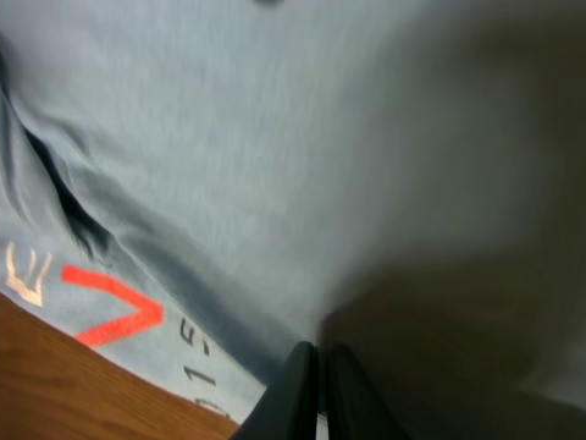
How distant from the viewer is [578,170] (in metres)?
0.066

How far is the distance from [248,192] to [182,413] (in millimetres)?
113

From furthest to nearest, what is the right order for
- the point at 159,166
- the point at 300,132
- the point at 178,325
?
the point at 178,325, the point at 159,166, the point at 300,132

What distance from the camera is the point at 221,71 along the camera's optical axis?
0.309ft

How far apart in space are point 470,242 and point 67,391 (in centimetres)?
22.5

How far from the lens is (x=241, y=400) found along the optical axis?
12.8cm

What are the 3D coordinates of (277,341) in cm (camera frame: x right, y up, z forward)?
(-0.4, -3.5, 11.4)

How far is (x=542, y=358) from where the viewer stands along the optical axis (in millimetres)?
79

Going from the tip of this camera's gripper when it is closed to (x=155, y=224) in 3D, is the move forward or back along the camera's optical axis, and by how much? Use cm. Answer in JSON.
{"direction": "forward", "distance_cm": 2.7}

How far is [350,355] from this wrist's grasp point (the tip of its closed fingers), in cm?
1.5

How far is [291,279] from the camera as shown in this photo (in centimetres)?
10.6

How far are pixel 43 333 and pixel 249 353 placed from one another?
148 millimetres

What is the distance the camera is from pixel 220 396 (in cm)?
13.3

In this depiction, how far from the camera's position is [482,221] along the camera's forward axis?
0.252 ft

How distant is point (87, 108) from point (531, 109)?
11.6 cm

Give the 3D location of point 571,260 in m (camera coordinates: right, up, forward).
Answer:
(0.053, -0.008, 0.071)

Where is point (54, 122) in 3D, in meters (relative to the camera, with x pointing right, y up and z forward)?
(-0.073, 0.030, 0.126)

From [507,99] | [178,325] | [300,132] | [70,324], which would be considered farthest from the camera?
[70,324]

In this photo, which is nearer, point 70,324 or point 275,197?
point 275,197

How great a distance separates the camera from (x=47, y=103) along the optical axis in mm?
126

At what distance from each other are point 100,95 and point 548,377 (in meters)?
0.133

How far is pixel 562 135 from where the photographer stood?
65 mm

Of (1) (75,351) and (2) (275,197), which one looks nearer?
(2) (275,197)

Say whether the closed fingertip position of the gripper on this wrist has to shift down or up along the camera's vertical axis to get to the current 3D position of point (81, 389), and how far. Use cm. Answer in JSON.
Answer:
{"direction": "down", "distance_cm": 5.2}

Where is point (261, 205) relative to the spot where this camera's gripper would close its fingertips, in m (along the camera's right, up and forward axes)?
(-0.014, 0.038, 0.008)

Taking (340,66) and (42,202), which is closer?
(340,66)
